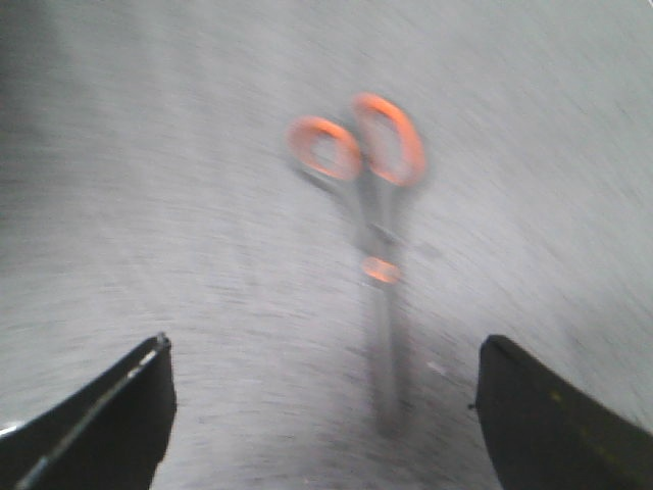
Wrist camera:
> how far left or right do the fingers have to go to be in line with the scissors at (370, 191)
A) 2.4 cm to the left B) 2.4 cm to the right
B
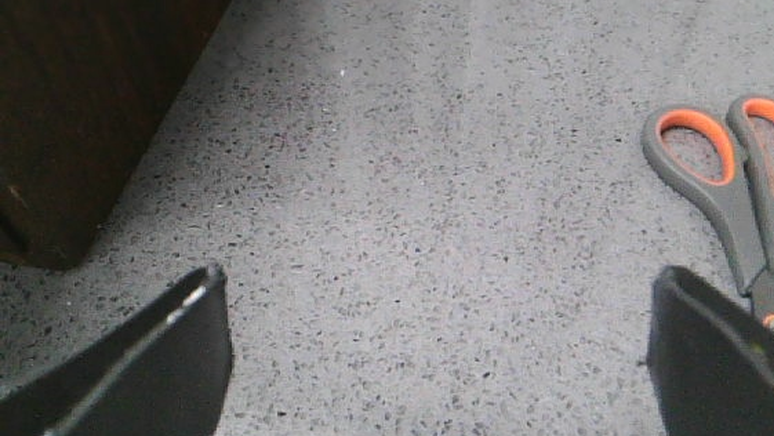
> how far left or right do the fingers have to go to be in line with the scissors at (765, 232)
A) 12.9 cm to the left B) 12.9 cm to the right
B
